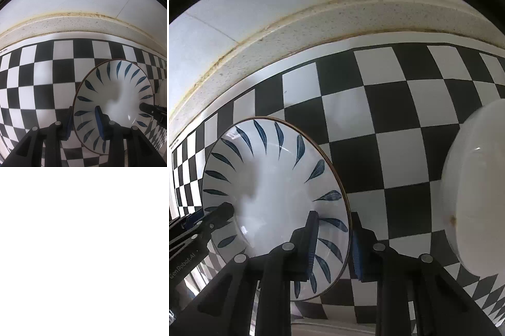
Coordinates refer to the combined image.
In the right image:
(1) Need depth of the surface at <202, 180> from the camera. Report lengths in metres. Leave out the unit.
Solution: 0.132
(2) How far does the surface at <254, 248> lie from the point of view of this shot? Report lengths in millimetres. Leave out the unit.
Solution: 149
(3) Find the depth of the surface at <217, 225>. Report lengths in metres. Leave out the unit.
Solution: 0.126
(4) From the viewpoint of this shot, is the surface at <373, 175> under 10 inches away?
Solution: yes
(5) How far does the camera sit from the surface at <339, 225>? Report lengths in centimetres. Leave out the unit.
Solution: 11.1
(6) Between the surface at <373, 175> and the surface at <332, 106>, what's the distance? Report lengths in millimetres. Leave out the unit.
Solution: 70
